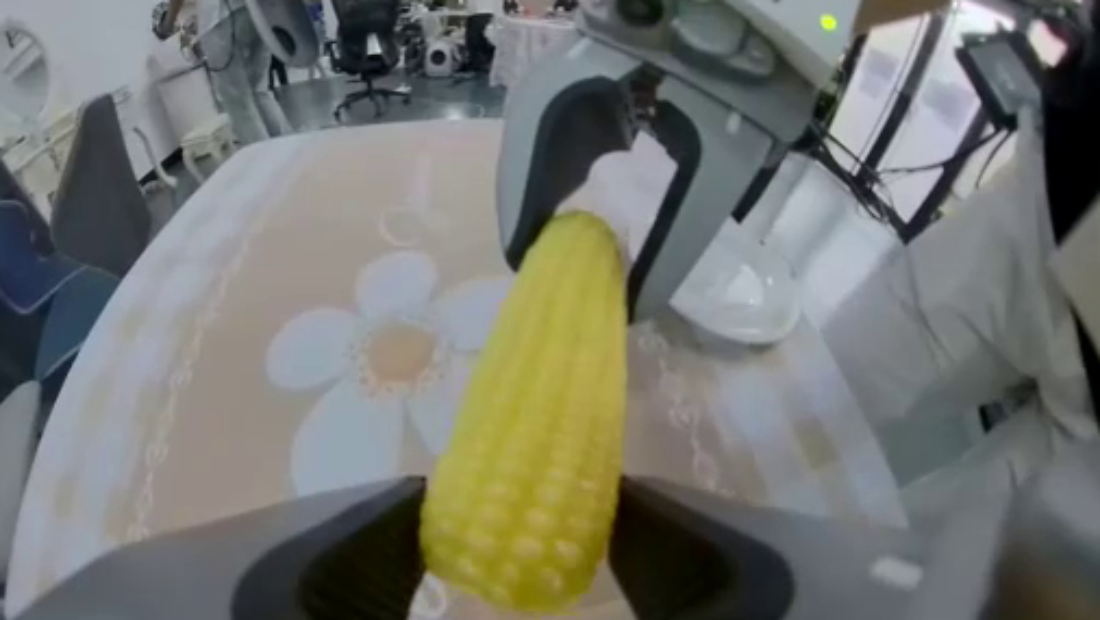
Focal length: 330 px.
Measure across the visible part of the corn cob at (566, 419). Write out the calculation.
Actual size ≈ 4.3 cm
Edges: (470, 384), (623, 440)
Size in pixels = √((623 - 470)² + (440 - 384)²) = 163 px
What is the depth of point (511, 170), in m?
0.13
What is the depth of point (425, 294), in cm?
21.7
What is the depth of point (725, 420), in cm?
16.9
